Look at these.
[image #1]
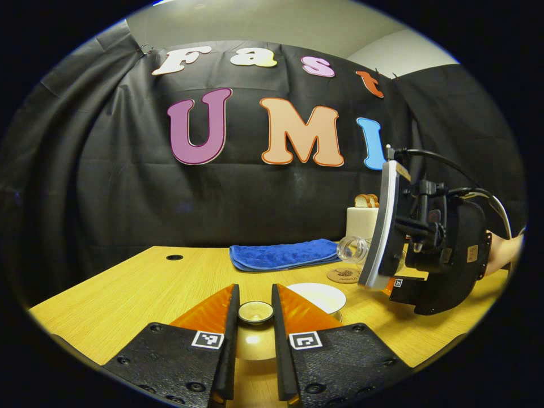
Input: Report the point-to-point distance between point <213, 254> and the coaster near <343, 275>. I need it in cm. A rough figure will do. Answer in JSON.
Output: {"estimate_cm": 39}
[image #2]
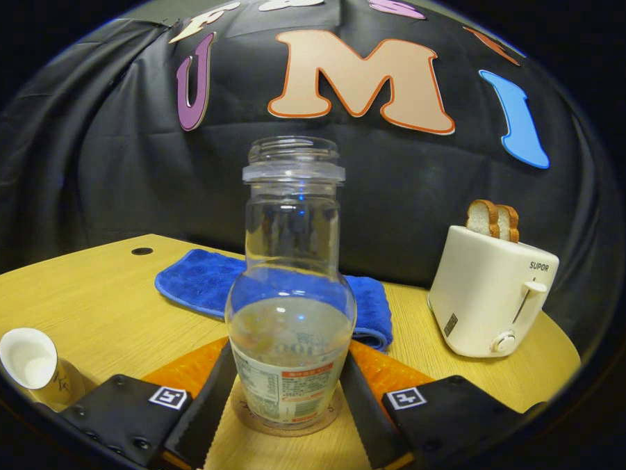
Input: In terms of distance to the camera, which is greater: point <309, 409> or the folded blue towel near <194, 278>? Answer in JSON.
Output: {"estimate": "folded blue towel near <194, 278>"}
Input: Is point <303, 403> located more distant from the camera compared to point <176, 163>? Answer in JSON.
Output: {"estimate": false}
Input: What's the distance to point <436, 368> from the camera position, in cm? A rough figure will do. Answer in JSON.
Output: {"estimate_cm": 19}
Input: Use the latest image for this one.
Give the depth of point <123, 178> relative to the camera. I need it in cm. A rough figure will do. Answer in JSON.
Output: {"estimate_cm": 54}
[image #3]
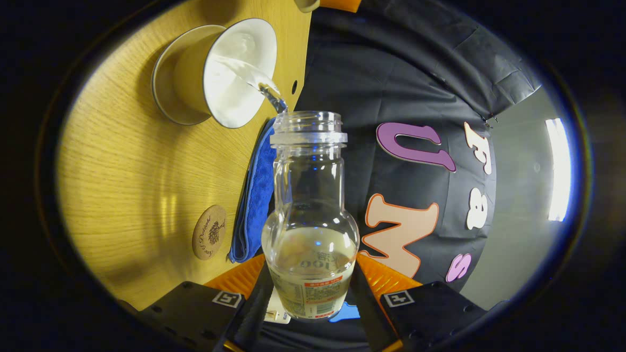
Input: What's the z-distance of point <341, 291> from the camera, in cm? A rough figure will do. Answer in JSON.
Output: {"estimate_cm": 10}
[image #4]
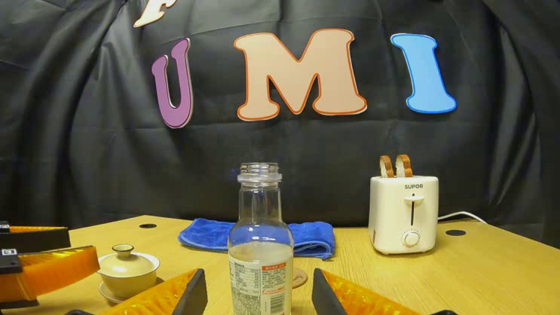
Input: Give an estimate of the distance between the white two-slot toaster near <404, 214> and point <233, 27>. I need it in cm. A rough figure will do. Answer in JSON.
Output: {"estimate_cm": 84}
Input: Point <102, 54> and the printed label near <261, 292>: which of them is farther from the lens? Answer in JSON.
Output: {"estimate": "point <102, 54>"}
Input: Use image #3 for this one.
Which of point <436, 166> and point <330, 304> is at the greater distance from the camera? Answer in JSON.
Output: {"estimate": "point <436, 166>"}
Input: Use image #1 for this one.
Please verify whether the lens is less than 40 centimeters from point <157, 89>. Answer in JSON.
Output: {"estimate": false}
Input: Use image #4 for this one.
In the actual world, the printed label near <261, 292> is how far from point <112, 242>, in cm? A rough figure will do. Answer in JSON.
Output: {"estimate_cm": 50}
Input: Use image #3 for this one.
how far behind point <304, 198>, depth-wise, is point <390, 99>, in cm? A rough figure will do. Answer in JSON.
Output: {"estimate_cm": 56}
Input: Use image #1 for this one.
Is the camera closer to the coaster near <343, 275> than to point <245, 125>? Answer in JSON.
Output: {"estimate": true}
